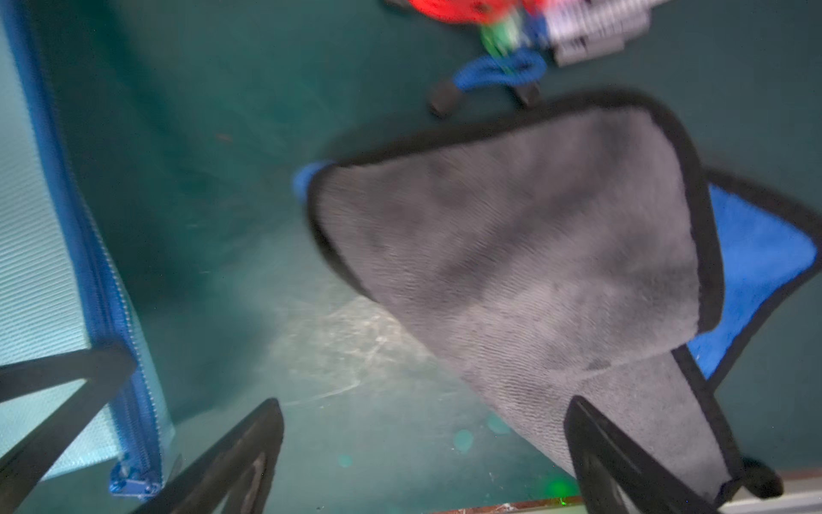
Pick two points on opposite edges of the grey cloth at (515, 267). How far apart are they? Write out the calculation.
Actual span ~ 20.7 cm
Endpoints: (485, 137), (561, 465)
Apparent span = sqrt((561 - 485)**2 + (465 - 137)**2) = 337 px
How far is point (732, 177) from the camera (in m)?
0.164
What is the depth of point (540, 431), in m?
0.186
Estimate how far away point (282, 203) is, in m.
0.177
